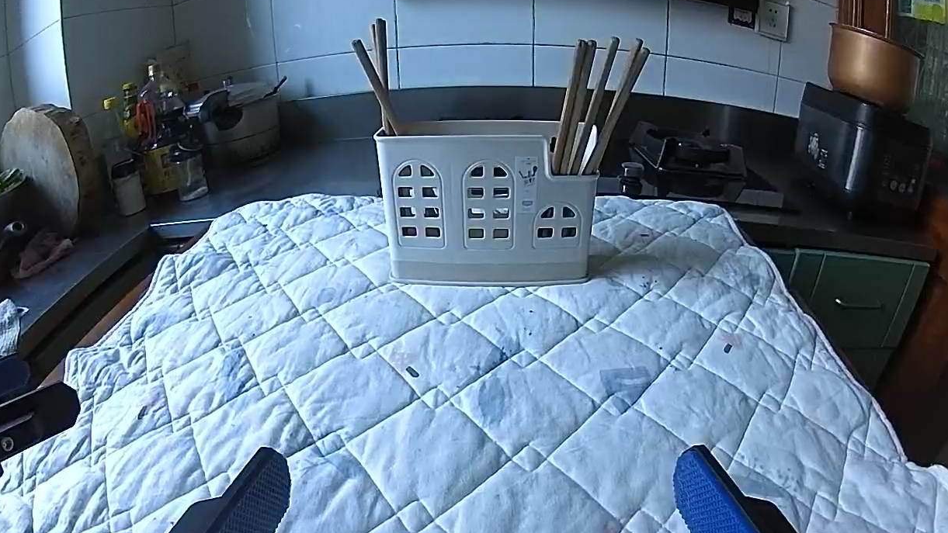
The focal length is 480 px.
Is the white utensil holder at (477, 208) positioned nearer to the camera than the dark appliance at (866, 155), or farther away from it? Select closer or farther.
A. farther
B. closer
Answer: B.
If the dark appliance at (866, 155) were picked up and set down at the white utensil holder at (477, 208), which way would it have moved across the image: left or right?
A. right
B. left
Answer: B.
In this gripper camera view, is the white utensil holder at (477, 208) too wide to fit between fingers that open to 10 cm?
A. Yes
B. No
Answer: A.
